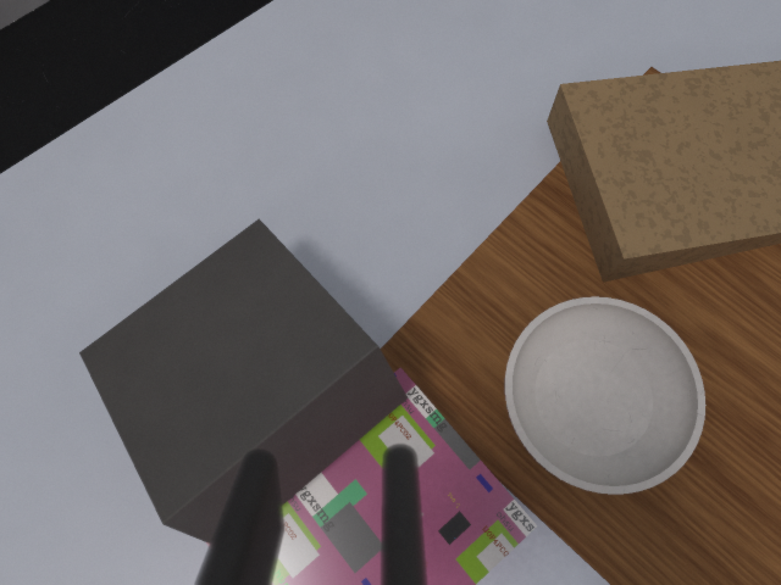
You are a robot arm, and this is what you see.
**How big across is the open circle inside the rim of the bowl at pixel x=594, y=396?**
0.076 metres.

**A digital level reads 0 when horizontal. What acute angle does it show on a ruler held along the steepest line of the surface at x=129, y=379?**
20°.

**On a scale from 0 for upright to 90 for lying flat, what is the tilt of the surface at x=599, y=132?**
81°.

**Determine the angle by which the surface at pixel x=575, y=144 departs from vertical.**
1°.

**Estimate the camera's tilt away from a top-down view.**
18°.

